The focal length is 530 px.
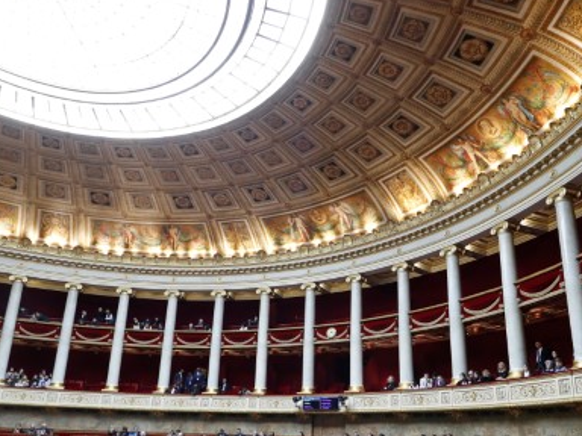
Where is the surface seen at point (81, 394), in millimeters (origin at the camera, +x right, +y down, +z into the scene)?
(-9117, 7737, 22361)

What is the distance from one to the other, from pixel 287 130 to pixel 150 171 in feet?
23.6

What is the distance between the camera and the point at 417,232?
1980 cm

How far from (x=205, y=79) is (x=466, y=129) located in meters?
9.81

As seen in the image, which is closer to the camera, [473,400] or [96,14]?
[473,400]

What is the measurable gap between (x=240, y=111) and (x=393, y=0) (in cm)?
771

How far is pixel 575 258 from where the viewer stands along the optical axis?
13.3 m

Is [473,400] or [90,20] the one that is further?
[90,20]

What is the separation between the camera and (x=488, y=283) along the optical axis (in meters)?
20.2

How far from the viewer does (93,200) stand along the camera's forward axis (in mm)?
25936

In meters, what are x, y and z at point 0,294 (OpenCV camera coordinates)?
(-14.81, 4.03, 27.08)

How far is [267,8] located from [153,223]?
12829mm

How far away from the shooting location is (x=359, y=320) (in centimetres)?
2090

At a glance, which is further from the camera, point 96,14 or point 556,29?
point 96,14

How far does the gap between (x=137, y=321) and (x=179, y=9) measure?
15.0m

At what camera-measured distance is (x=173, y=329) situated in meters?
25.2

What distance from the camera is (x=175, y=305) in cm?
2558

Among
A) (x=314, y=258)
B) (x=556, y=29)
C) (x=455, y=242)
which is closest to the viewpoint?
(x=556, y=29)

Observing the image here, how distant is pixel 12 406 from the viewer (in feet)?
70.6

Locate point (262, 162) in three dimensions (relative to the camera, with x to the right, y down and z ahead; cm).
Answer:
(-118, -226, 2328)

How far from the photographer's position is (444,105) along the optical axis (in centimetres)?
1775

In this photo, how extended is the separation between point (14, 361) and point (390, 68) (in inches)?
890

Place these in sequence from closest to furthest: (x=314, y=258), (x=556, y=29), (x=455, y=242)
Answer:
(x=556, y=29) → (x=455, y=242) → (x=314, y=258)
